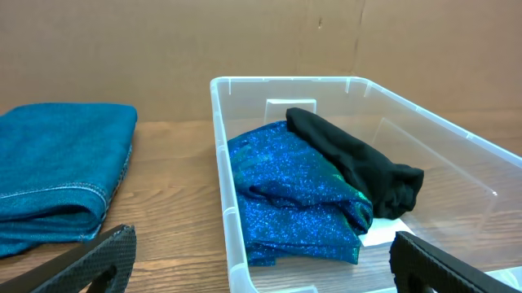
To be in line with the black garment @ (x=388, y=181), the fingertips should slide 15 cm right.
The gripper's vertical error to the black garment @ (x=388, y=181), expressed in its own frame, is 10 cm down.
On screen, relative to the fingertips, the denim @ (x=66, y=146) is higher.
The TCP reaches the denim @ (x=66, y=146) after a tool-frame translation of 28 cm left, 9 cm down and 26 cm forward.
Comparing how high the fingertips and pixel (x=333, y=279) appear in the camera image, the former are higher.
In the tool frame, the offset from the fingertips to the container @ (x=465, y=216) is 24 cm right, 14 cm down and 17 cm forward.
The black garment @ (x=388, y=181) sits 30 cm from the camera.
